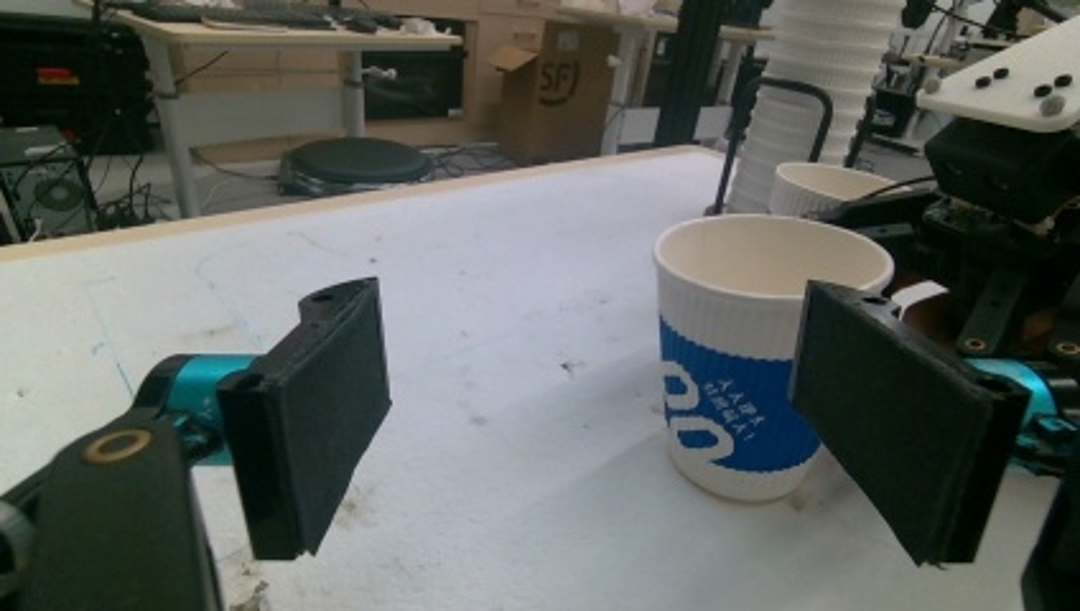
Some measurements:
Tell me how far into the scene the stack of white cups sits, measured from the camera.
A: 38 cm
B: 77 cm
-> A: 38 cm
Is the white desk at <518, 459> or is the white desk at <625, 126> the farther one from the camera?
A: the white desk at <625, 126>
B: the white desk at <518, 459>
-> A: the white desk at <625, 126>
